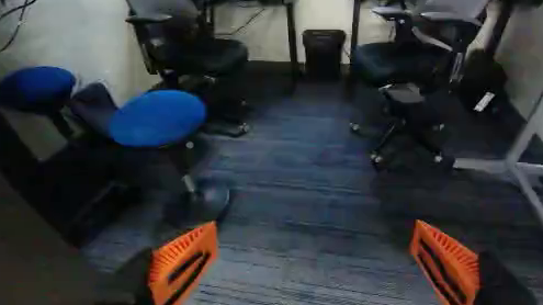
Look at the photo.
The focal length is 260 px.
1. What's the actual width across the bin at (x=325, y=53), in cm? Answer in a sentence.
The real width of the bin at (x=325, y=53) is roughly 31.8 centimetres.
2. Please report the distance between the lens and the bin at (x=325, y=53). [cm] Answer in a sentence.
Along the camera's viewing axis, the bin at (x=325, y=53) is 224.4 centimetres out.
